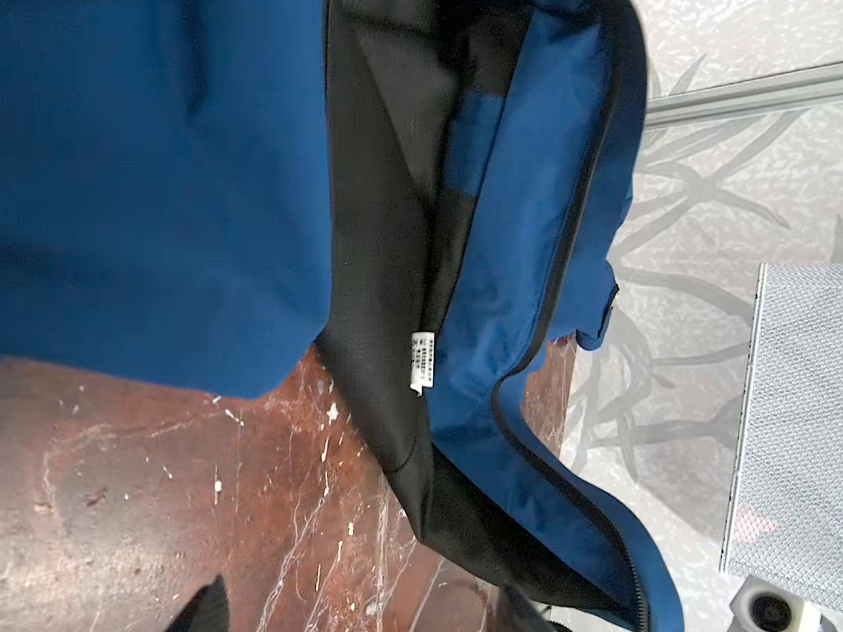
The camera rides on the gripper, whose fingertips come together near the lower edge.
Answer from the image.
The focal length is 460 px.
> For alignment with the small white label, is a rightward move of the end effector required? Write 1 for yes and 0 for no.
1
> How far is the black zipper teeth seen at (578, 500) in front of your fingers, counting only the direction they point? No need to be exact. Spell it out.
six inches
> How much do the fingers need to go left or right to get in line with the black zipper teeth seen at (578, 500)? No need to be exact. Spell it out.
five inches to the right
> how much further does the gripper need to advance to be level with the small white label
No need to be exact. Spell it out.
eight inches
